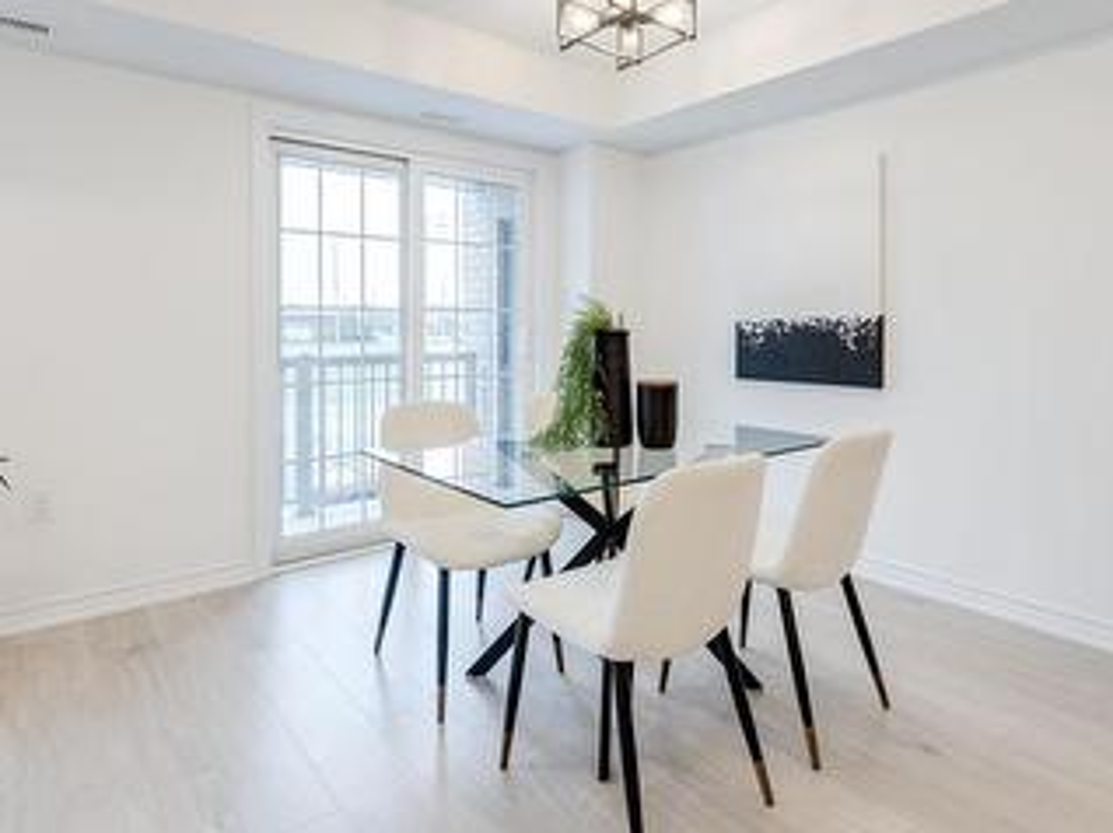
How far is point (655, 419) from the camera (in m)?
2.469
